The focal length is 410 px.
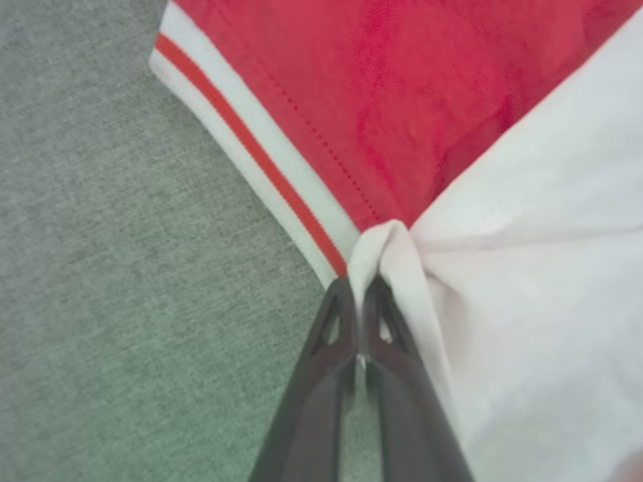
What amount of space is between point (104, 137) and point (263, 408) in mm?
92

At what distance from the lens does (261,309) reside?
0.404 ft

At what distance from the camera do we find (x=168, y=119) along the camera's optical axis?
125 mm

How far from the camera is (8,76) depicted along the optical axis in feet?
0.428

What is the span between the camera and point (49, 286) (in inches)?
5.09

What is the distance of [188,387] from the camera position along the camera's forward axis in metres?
0.126

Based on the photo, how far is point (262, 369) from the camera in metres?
0.124

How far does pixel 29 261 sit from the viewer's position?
0.130m

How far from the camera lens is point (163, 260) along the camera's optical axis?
4.94 inches

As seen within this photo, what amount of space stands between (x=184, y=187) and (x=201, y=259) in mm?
22

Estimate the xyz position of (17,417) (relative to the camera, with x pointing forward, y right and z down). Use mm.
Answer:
(132, -90, 52)

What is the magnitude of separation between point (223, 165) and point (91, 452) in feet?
0.305

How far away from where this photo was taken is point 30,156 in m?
0.129

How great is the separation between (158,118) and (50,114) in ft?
0.108

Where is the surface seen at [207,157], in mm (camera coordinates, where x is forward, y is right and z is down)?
(124, -33, -25)

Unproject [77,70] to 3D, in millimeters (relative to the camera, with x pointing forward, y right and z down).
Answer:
(128, -73, -51)

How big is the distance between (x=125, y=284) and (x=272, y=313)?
0.142 feet

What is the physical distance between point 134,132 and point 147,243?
0.033 m
